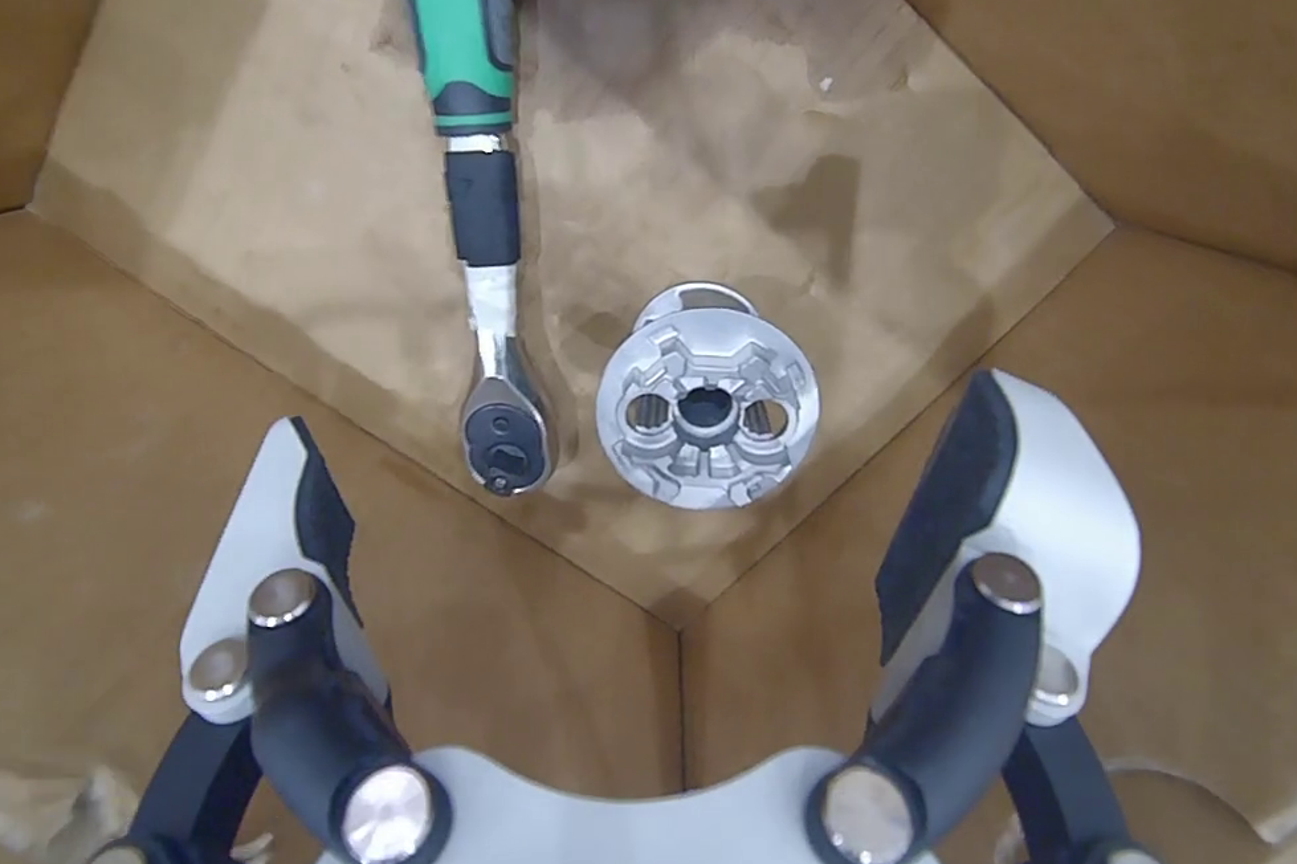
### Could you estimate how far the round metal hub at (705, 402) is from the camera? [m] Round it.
Approximately 0.17 m.

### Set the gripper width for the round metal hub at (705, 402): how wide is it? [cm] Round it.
That'd be about 6 cm.

